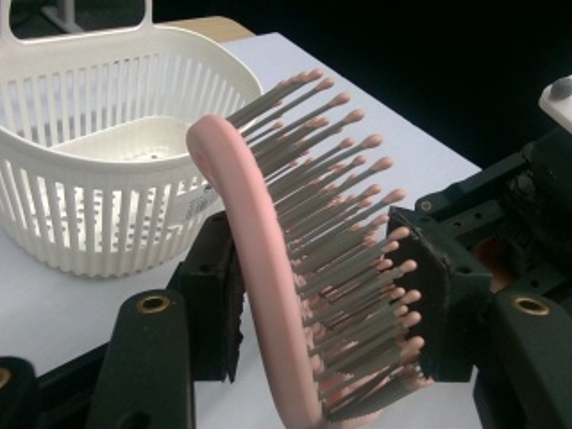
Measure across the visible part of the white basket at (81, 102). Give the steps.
True size ≈ 16.3 cm
Opposite edges: (9, 235), (170, 27)
Apparent size = √((170 - 9)² + (235 - 27)²) = 263 px
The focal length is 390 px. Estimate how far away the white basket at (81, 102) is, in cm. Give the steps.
Depth = focal length · true size / apparent size = 390 · 16.3 / 263 = 24.2 cm
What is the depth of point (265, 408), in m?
0.220
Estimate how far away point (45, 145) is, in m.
0.249
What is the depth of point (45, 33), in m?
1.522
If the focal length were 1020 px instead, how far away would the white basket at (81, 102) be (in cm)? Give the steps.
Depth = focal length · true size / apparent size = 1020 · 16.3 / 263 = 63.2 cm
